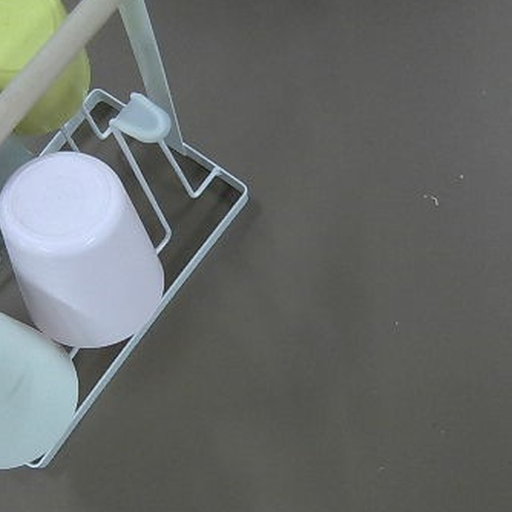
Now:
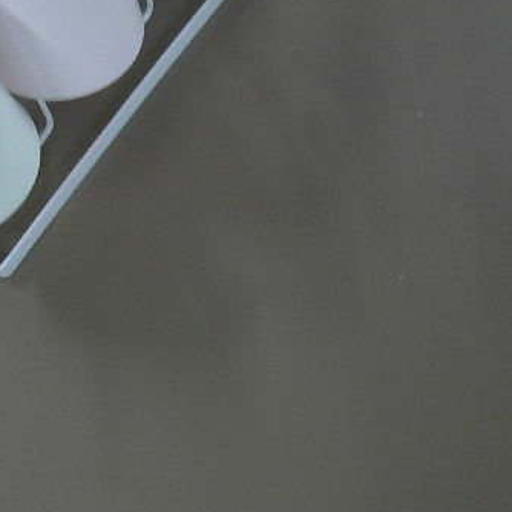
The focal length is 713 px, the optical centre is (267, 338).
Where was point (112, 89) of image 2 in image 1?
hidden
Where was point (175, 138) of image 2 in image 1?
[188, 345]
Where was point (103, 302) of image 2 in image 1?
[124, 490]
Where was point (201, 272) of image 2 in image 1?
[209, 462]
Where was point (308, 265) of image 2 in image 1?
[301, 457]
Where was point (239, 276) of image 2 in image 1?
[242, 466]
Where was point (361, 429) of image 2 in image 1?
out of view
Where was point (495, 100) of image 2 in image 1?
[461, 310]
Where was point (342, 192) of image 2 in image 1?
[330, 392]
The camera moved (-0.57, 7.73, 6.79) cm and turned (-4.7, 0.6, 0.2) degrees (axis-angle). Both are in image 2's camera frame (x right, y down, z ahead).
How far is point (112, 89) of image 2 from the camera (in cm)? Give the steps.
Same point in image 1: hidden, so can't triangulate
Depth: about 39.8 cm
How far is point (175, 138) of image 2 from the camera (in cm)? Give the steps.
Same point in image 1: (188, 345)
Lens distortion: small
Without the rotation = (188, 345) rotated by (4.7, -0.6, -0.2) degrees = (180, 287)
Shift in y = 287 - 138 = 149 px
Pixels from centre = 287 - 338 = -51 px
Depth = (focal length * move down - pixels from centre * move ahead) / shift = (713 * 7.73 - (-51) * 6.79) / 149 = (5511.49 - (-346.29)) / 149 = 5857.78 / 149 = 39.3 cm
